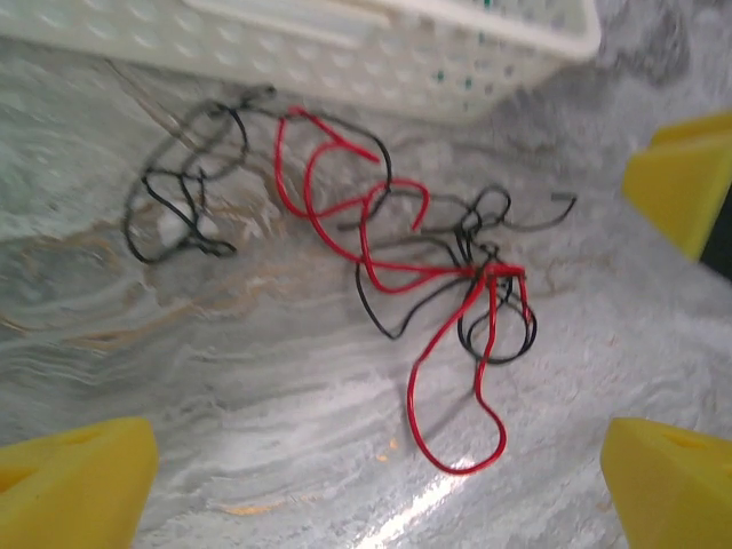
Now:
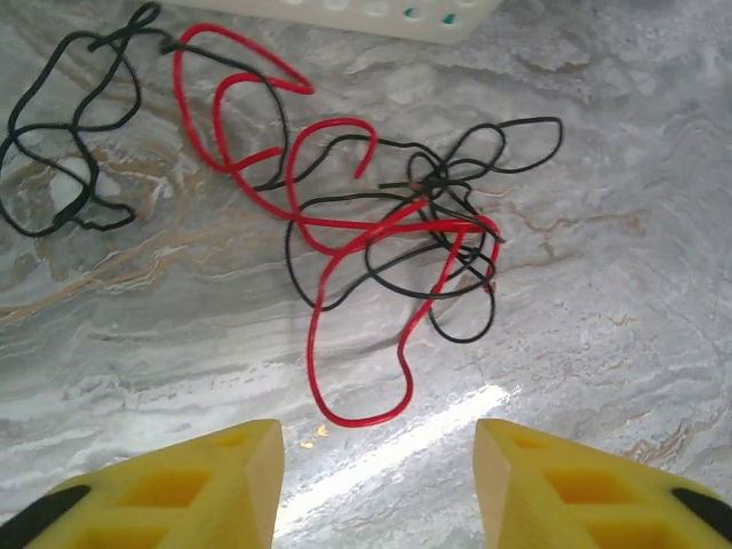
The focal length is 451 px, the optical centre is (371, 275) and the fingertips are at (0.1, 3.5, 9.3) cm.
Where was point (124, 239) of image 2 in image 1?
[220, 270]
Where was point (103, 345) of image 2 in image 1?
[202, 367]
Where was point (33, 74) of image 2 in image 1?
[150, 134]
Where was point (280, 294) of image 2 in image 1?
[351, 320]
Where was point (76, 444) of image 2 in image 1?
[175, 465]
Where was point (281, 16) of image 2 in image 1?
[345, 100]
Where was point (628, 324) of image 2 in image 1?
[616, 344]
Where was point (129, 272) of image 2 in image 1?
[225, 300]
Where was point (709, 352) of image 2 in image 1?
[678, 367]
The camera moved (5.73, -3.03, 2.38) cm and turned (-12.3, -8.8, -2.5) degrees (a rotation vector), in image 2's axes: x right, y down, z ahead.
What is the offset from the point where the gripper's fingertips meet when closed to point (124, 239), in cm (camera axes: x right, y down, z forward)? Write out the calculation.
In image 1: (220, 270)
Lens distortion: small
Without the rotation = (220, 270) rotated by (12.3, 8.8, 2.5) degrees = (294, 168)
Disparity in x = 294 − 124 = 170 px
Pixels from centre = 294 − 371 = -77 px
Depth = (focal length × move right − pixels from centre × move ahead) ÷ disparity = (451 × 5.73 − (-77) × 2.38) ÷ 170 = (2584.23 − (-183.26)) ÷ 170 = 2767.49 ÷ 170 = 16.3 cm
Right of the camera = (x − centre x) × depth ÷ focal length = (124 − 371) × 16.3 ÷ 451 = -8.9 cm
Down from the camera = (y − centre y) × depth ÷ focal length = (239 − 275) × 16.3 ÷ 451 = -1.3 cm
Offset = (right, down, depth) − fingertips = (-8.9, -1.3, 16.3) − (0.1, 3.5, 9.3) = (-9.0, -4.8, 7.0) cm
Between the fingers? no
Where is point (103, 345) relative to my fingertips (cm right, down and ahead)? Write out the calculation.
In image 1: (202, 367)
Lens distortion: small
Without the rotation = (202, 367) rotated by (12.3, 8.8, 2.5) degrees = (278, 261)
Disparity in x = 278 − 103 = 175 px
Pixels from centre = 278 − 371 = -93 px
Depth = (focal length × move right − pixels from centre × move ahead) ÷ disparity = (451 × 5.73 − (-93) × 2.38) ÷ 175 = (2584.23 − (-221.34)) ÷ 175 = 2805.57 ÷ 175 = 16.0 cm
Right of the camera = (x − centre x) × depth ÷ focal length = (103 − 371) × 16.0 ÷ 451 = -9.5 cm
Down from the camera = (y − centre y) × depth ÷ focal length = (345 − 275) × 16.0 ÷ 451 = 2.5 cm
Offset = (right, down, depth) − fingertips = (-9.5, 2.5, 16.0) − (0.1, 3.5, 9.3) = (-9.6, -1.0, 6.7) cm
Between the fingers? no
